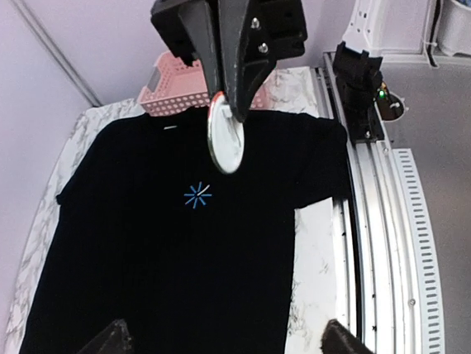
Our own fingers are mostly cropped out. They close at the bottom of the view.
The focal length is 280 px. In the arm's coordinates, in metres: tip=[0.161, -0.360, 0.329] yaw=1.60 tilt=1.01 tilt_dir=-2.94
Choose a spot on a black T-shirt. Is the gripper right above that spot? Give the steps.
Black T-shirt: at (171, 246)
Where the gripper would land: (283, 344)
Error right in the picture: about -0.181 m
Error up in the picture: about 0.165 m
Picture right, in the arm's axes = (cos(yaw), sin(yaw)) = (cos(1.60), sin(1.60)) = (-0.029, 1.000)
Picture up, in the arm's axes = (-sin(yaw), cos(yaw)) = (-1.000, -0.029)
Move = error right * picture right + error up * picture up = -0.181 * (-0.029, 1.000) + 0.165 * (-1.000, -0.029) = (-0.160, -0.186) m
New position = tip + move = (0.161, -0.360) + (-0.160, -0.186) = (0.001, -0.546) m
Length of the move = sqrt((-0.160)^2 + (-0.186)^2) = 0.245 m
Lined up (within 0.02 m)? 0.245 >= 0.02, so no
